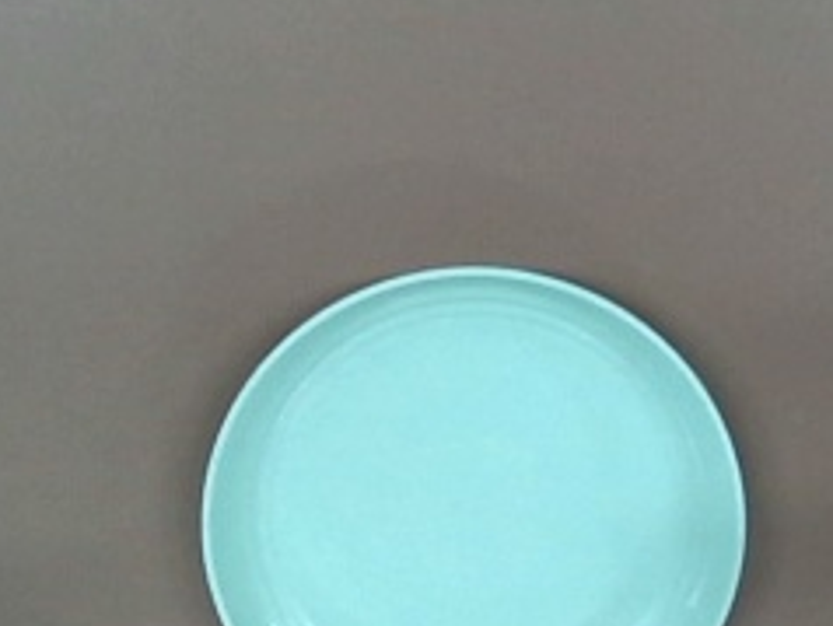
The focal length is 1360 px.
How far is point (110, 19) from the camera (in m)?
0.471
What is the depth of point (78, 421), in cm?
50.4
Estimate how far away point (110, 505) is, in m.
0.512
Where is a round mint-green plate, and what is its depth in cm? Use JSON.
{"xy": [474, 484], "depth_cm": 51.0}
